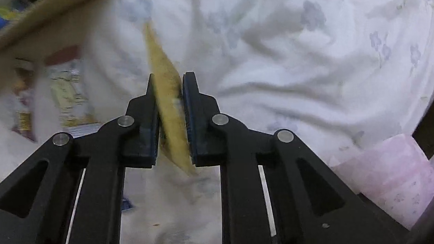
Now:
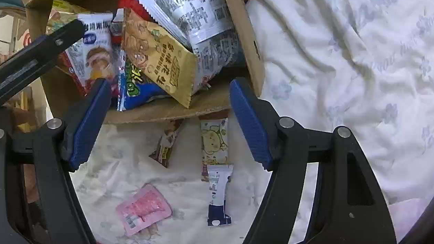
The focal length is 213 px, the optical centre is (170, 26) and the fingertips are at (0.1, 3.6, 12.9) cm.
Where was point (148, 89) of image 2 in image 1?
out of view
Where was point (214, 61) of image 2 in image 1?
out of view
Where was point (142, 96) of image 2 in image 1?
out of view
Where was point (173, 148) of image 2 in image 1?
[32, 114]
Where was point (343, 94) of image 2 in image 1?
out of view
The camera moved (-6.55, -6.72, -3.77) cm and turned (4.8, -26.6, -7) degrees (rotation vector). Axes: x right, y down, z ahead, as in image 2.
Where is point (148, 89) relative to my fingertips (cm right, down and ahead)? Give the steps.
In image 1: out of view, so can't triangulate
Estimated depth: about 21.6 cm
Right of the camera: about -2.3 cm
Down from the camera: about 6.6 cm
From the fingertips = (right, down, depth) - fingertips = (-2.3, 6.6, 21.6) - (0.1, 3.6, 12.9) = (-2.4, 3.0, 8.7) cm
Would closing now pinch that exact spot? no
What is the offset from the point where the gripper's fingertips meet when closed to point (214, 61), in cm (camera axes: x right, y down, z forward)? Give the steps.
In image 1: out of view, so can't triangulate
Estimated depth: about 18.8 cm
Right of the camera: about 4.0 cm
Down from the camera: about 3.2 cm
From the fingertips = (right, down, depth) - fingertips = (4.0, 3.2, 18.8) - (0.1, 3.6, 12.9) = (3.9, -0.4, 5.9) cm
Would closing now pinch that exact spot? no
